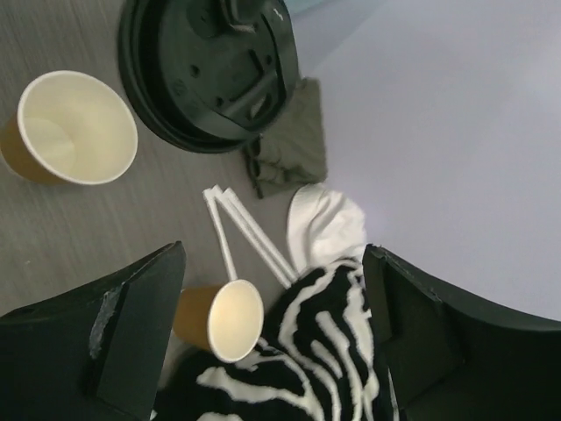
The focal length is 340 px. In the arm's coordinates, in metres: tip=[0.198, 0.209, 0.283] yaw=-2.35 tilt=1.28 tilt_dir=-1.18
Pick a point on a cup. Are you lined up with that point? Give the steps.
Cup: pixel (224, 324)
Going straight down, the gripper lands at: (40, 265)
Offset right in the image ≈ 0.201 m
Offset up in the image ≈ -0.066 m
Image right, in the arm's axes = (cos(yaw), sin(yaw)) = (cos(-2.35), sin(-2.35)) = (-0.703, -0.711)
Image up, in the arm's axes = (-sin(yaw), cos(yaw)) = (0.711, -0.703)
Move = offset right · image right + offset up · image up = 0.201 · (-0.703, -0.711) + (-0.066) · (0.711, -0.703) = (-0.188, -0.097) m
New position = tip + move = (0.198, 0.209) + (-0.188, -0.097) = (0.010, 0.112) m
Length of the move = √((-0.188)² + (-0.097)²) = 0.212 m
Lined up (within 0.02 m)? 0.212 ≥ 0.02, so no
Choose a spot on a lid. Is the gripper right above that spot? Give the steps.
Lid: pixel (207, 85)
Going straight down, the gripper lands at: (40, 265)
Offset right in the image ≈ -0.029 m (measured in the arm's xy plane; from this camera angle, the point appears right of the landing spot)
Offset up in the image ≈ 0.071 m
Image right, in the arm's axes = (cos(yaw), sin(yaw)) = (cos(-2.35), sin(-2.35)) = (-0.703, -0.711)
Image up, in the arm's axes = (-sin(yaw), cos(yaw)) = (0.711, -0.703)
Move = offset right · image right + offset up · image up = -0.029 · (-0.703, -0.711) + 0.071 · (0.711, -0.703) = (0.071, -0.029) m
New position = tip + move = (0.198, 0.209) + (0.071, -0.029) = (0.269, 0.180) m
Length of the move = √(0.071² + (-0.029)²) = 0.077 m
Lined up (within 0.02 m)? 0.077 ≥ 0.02, so no
